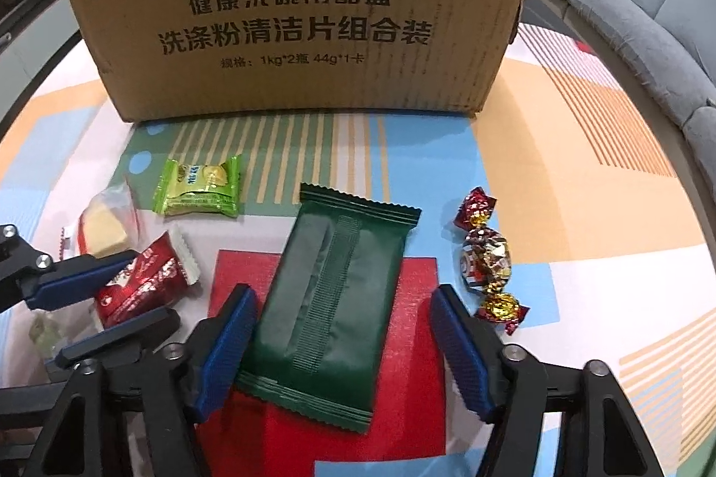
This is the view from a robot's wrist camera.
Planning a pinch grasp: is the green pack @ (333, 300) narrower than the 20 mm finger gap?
No

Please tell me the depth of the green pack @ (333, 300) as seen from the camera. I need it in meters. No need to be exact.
Approximately 0.11 m

